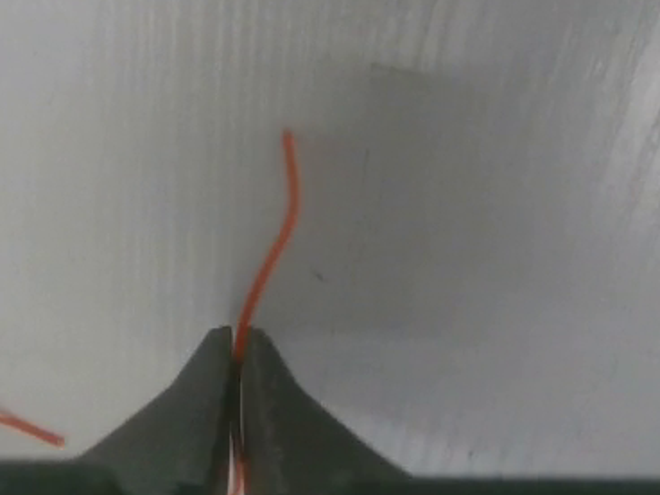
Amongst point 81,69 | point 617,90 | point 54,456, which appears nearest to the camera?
point 617,90

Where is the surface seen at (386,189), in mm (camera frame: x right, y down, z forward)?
(10, -11, 139)

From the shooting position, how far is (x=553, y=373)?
14.2 centimetres

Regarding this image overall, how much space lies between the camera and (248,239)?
14.9cm

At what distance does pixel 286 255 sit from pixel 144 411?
5.8 cm

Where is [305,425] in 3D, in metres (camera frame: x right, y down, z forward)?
(-0.003, 0.024, 0.094)

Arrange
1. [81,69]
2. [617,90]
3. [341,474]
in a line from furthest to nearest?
[81,69] > [617,90] > [341,474]

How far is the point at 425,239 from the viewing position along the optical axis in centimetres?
14.0

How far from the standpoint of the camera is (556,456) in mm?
147

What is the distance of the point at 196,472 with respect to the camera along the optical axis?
7.6 cm

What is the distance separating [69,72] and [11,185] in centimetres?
3.2

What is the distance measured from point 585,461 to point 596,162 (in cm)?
6.0

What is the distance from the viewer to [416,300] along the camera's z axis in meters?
0.144

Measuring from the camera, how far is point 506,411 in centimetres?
14.7

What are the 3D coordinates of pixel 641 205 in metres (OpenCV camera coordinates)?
(0.053, -0.007, 0.129)

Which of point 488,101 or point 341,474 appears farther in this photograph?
point 488,101

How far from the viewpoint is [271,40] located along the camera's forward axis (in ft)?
0.444

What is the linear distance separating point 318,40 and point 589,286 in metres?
0.068

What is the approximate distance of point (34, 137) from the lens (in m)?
0.154

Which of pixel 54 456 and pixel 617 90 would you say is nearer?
pixel 617 90

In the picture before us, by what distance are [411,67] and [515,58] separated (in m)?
0.018

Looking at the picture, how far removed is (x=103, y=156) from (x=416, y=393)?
0.281 ft
